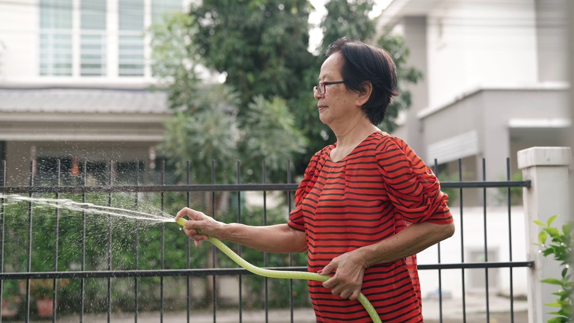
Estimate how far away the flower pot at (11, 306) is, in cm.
841.4
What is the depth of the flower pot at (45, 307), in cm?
835.9
